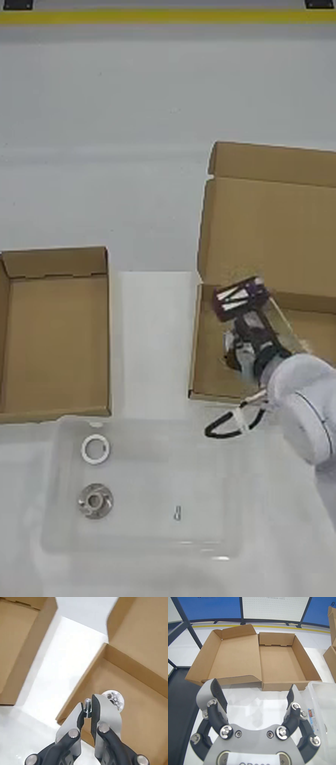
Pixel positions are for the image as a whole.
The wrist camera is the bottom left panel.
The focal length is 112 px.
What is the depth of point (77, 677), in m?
0.32
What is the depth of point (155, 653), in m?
0.23
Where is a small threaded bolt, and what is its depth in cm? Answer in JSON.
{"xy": [87, 708], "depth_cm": 12.2}
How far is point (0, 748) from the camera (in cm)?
31.1
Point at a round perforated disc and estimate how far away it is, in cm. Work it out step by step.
Location: (116, 701)
Edge pixels: (107, 690), (123, 706)
Span in pixels = sqrt((123 - 107)^2 + (706 - 690)^2) = 23 px
Real span: about 5.2 cm
Distance = focal length * real span / span in pixels = 112 * 5.2 / 23 = 25.3 cm
